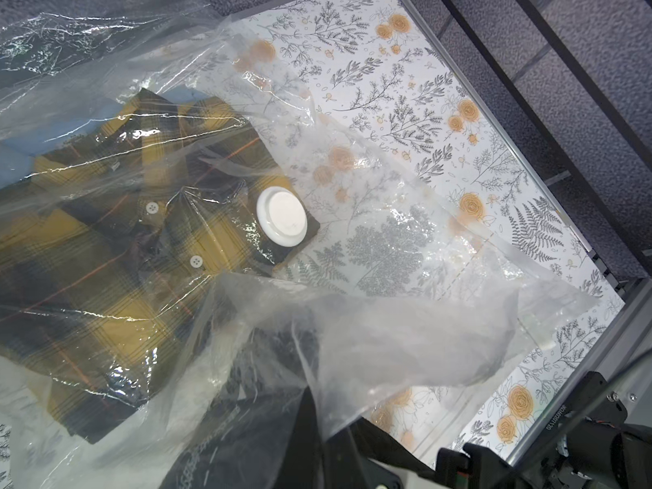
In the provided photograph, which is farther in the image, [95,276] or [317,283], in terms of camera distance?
[317,283]

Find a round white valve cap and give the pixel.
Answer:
[282,216]

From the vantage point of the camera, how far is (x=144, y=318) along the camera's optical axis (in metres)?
0.225

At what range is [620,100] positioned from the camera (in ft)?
1.367

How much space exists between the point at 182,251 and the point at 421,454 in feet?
1.147

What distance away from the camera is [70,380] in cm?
20.2

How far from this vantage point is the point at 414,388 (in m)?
0.355

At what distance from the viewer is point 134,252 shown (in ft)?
0.751

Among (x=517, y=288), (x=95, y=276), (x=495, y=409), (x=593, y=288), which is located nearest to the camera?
(x=95, y=276)

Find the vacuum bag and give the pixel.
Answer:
[406,335]

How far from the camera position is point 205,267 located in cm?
24.4

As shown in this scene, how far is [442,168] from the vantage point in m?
0.445

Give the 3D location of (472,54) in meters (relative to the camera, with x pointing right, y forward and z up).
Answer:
(0.287, 0.548, 0.350)

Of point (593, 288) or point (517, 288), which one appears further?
point (593, 288)

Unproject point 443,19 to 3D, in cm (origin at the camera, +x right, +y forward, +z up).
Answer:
(23.7, 56.2, 42.6)

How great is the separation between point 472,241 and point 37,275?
49.6 centimetres

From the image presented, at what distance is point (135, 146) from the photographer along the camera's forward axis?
24.1cm

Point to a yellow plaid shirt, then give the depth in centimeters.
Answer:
(89, 263), 21.4 centimeters

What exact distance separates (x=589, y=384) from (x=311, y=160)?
1.632ft

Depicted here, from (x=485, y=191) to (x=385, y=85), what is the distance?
23.1 centimetres
